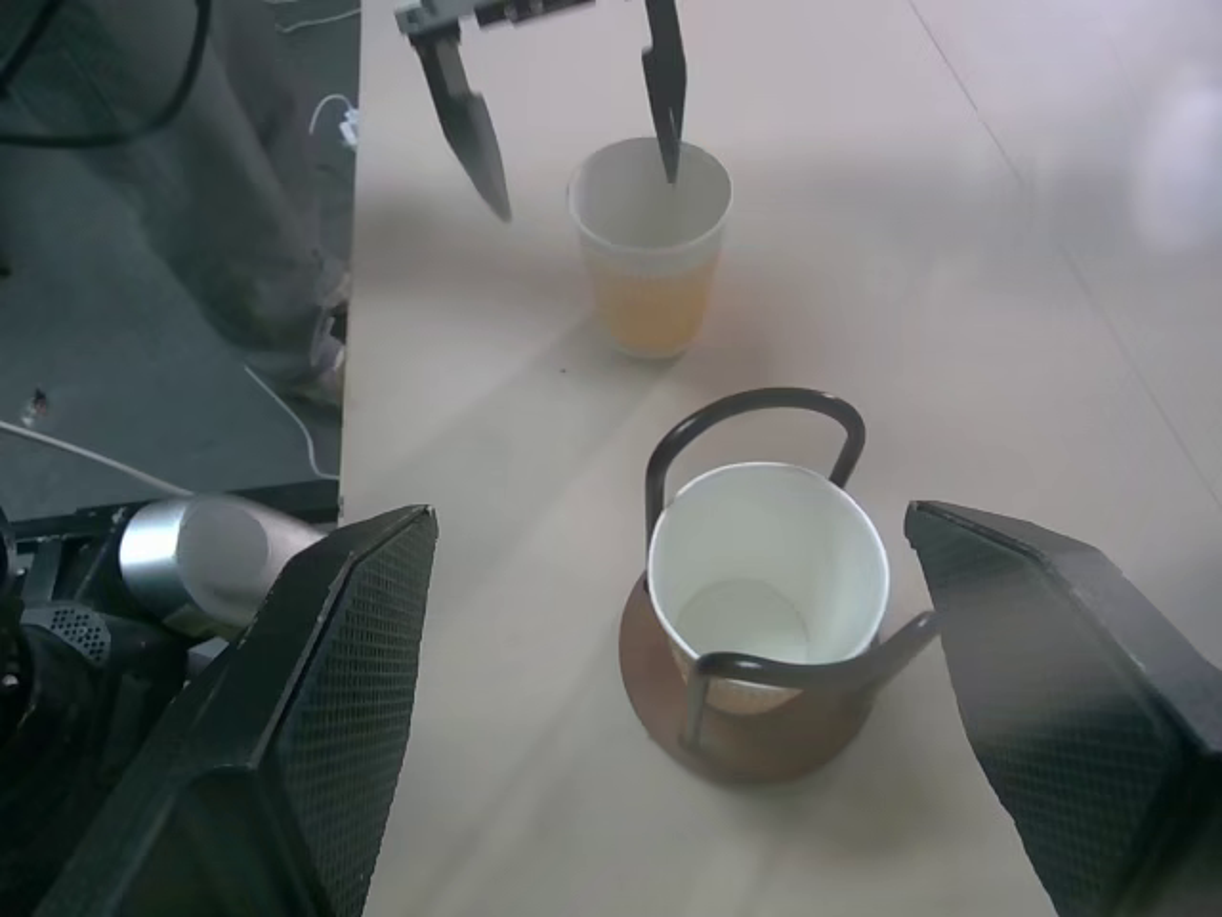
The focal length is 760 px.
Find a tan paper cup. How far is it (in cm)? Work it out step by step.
Position in the image: (652, 230)
Edge pixels: (579, 230), (714, 262)
Span in pixels = sqrt((714 - 579)^2 + (262 - 230)^2) = 139 px
Physical span: about 6.1 cm
Distance from the camera = focal length * physical span / span in pixels = 760 * 6.1 / 139 = 33.4 cm
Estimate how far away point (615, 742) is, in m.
0.29
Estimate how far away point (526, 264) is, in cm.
41.8
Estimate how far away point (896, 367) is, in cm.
37.0
